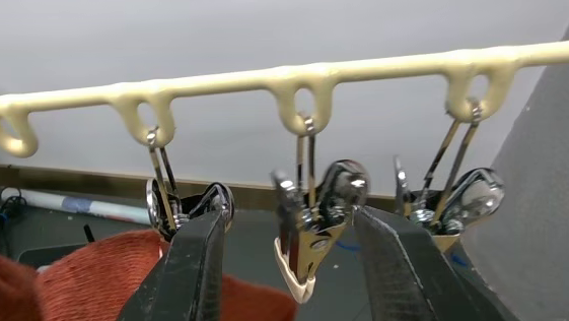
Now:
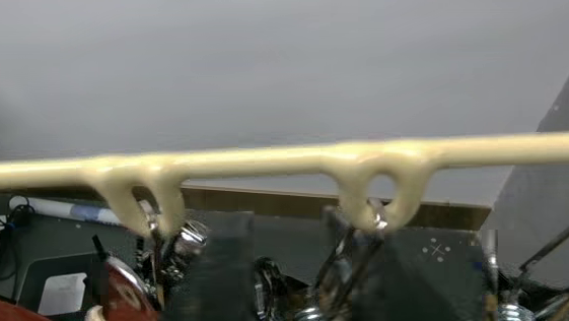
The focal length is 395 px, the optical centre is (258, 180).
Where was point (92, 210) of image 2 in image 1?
[84, 202]
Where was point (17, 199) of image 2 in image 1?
[9, 191]
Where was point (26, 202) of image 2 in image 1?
[19, 194]
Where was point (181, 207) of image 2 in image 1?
moved
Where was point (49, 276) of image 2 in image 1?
[40, 266]
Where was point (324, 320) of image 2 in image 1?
moved
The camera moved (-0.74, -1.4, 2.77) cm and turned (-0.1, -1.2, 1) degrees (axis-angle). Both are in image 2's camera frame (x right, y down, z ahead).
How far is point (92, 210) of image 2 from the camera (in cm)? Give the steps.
Same point in image 1: (84, 202)
Lens distortion: small
Corrected for the turn = (84, 202) rotated by (0.1, 1.2, -1) degrees = (94, 204)
Shift in y = 204 - 210 = -6 px, too small to triangulate
Estimated depth ≈ 101.7 cm
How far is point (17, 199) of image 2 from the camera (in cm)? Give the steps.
Same point in image 1: (9, 191)
Lens distortion: small
Corrected for the turn = (9, 191) rotated by (0.1, 1.2, -1) degrees = (21, 194)
Shift in y = 194 - 199 = -5 px, too small to triangulate
Estimated depth ≈ 104.3 cm
